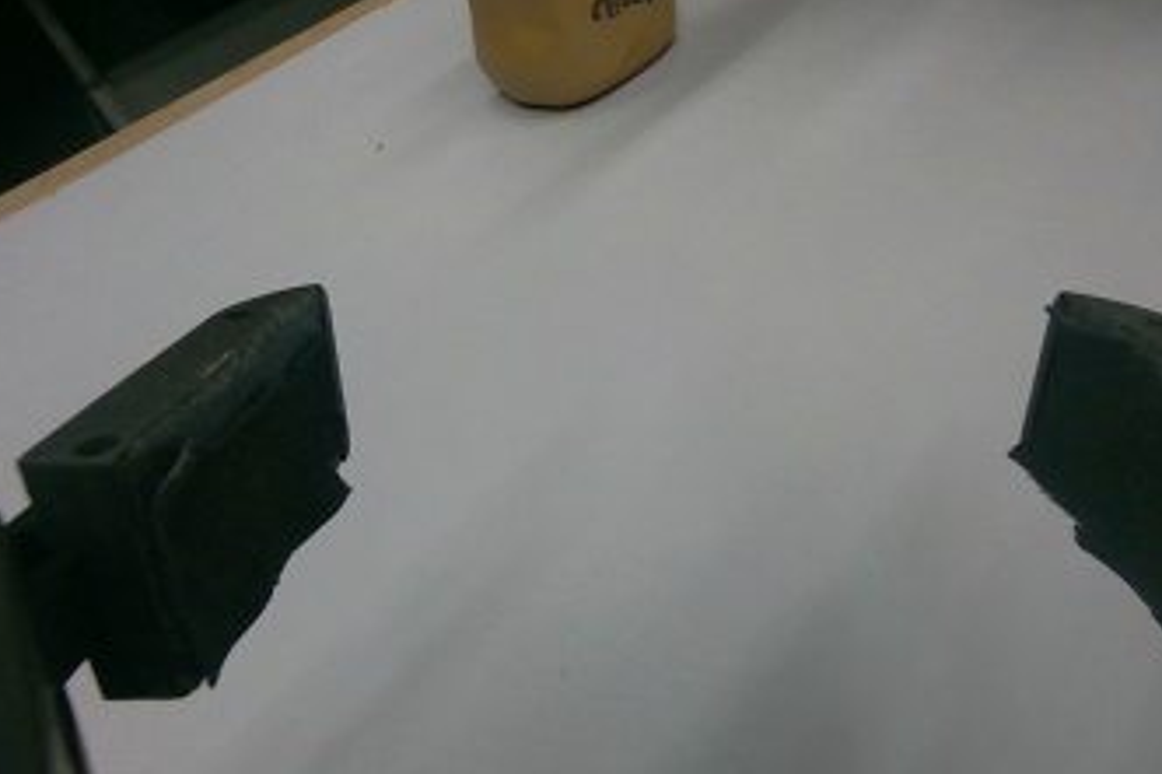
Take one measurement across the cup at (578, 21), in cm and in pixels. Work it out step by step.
Physical size ≈ 7.9 cm
Endpoints: (470, 21), (673, 21)
Apparent size = 673 - 470 = 203 px
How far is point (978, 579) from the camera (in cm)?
13.6
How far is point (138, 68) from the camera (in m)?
1.45
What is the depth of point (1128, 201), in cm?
19.7
